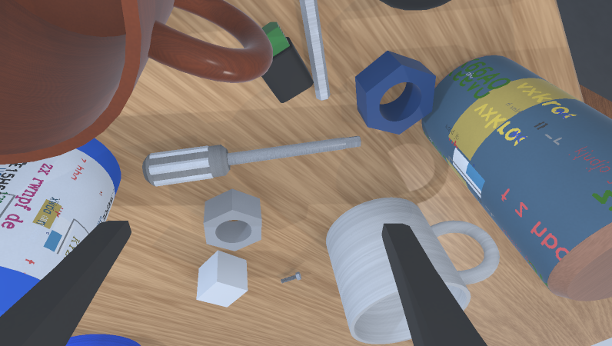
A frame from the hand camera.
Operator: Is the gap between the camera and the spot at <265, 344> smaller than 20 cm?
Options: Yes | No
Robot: No
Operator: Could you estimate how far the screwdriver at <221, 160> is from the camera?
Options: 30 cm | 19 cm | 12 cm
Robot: 19 cm
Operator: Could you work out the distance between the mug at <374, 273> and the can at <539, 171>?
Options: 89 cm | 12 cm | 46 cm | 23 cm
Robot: 12 cm
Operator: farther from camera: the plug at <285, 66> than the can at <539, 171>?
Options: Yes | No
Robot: Yes
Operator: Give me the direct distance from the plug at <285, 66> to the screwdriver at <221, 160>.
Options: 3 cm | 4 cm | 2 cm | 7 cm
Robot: 7 cm
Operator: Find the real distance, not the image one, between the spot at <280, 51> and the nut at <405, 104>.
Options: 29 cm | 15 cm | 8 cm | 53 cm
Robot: 8 cm
